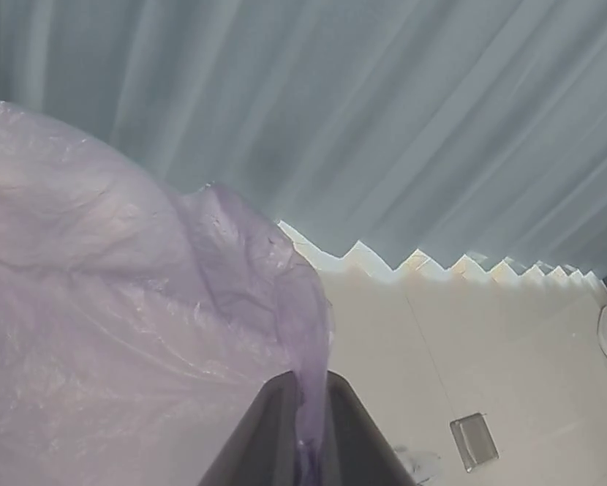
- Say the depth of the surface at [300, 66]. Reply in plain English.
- The distance from the camera to the surface at [300, 66] comes out to 19.9 in.
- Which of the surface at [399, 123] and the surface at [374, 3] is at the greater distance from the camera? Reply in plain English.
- Comparing the surface at [399, 123] with the surface at [374, 3], the object at greater depth is the surface at [399, 123].
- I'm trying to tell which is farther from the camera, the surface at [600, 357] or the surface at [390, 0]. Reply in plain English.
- When the surface at [600, 357] and the surface at [390, 0] are compared by camera distance, the farther is the surface at [600, 357].
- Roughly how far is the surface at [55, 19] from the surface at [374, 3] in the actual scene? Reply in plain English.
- The surface at [374, 3] lies at a distance from the surface at [55, 19] of about 15.2 in.
